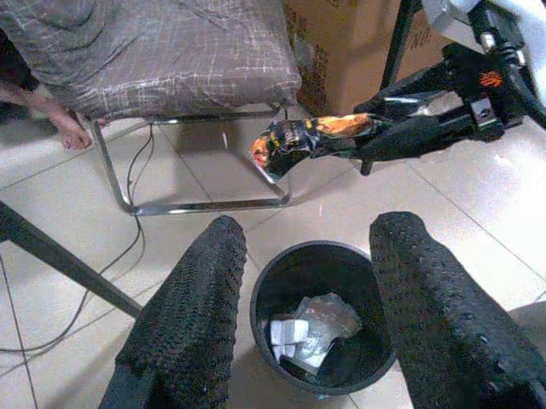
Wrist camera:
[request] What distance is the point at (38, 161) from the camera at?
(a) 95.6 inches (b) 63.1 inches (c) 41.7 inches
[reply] c
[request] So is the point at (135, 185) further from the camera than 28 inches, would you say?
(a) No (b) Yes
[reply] b
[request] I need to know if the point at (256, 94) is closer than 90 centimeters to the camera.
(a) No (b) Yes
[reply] b
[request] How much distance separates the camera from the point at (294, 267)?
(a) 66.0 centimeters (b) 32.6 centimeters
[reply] a
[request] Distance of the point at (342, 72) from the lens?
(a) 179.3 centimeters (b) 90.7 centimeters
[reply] b
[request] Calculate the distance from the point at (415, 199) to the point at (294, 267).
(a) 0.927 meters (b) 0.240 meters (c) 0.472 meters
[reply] c
